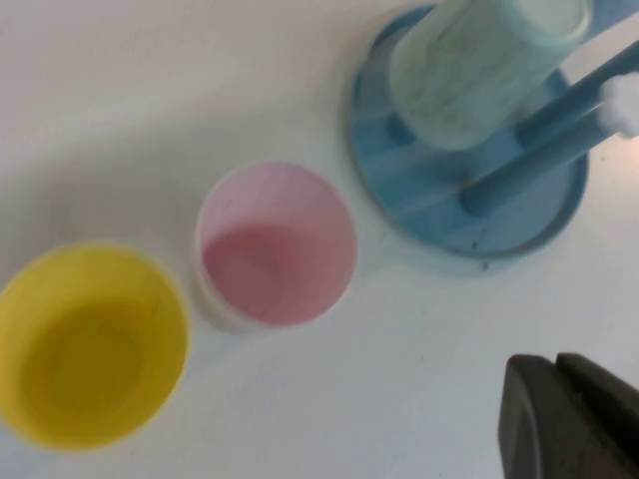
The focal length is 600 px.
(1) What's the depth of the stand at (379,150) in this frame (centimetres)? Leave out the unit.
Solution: 41.7
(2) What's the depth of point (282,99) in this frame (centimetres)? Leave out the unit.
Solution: 41.0
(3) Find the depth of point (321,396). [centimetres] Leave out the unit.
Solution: 35.7
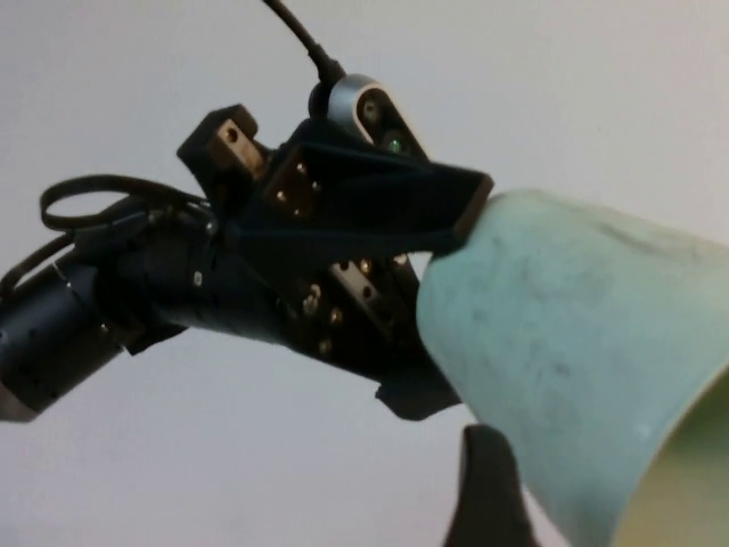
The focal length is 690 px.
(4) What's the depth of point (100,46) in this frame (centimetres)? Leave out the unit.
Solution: 78.3
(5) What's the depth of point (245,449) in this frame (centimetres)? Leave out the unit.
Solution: 81.9
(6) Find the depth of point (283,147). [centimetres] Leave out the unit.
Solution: 21.8
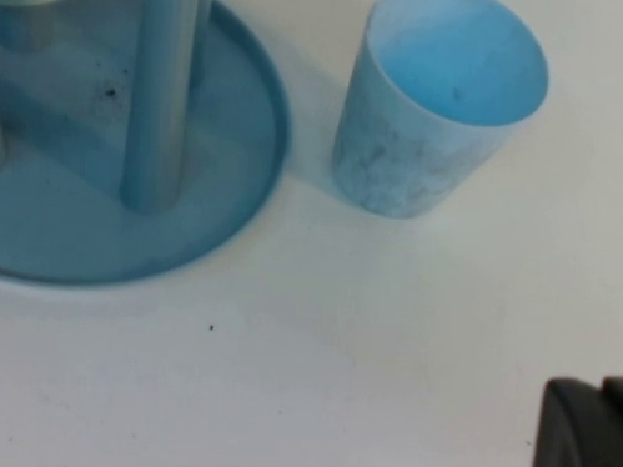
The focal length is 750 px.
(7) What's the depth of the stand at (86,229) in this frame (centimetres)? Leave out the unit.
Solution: 30.9
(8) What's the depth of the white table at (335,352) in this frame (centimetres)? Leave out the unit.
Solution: 31.6
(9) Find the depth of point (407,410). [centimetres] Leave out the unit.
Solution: 31.2
